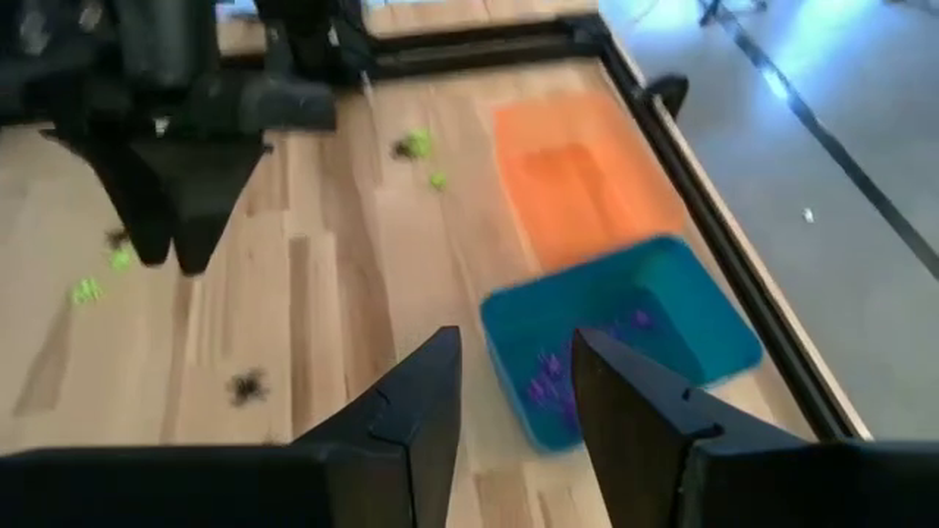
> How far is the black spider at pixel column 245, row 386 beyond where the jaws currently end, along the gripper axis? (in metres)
0.231
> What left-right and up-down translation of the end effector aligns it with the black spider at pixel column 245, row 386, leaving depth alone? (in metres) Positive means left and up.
+0.202, -0.175
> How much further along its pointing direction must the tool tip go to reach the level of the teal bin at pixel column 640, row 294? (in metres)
0.304
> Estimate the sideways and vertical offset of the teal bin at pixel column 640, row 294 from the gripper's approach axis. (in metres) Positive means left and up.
-0.137, -0.124
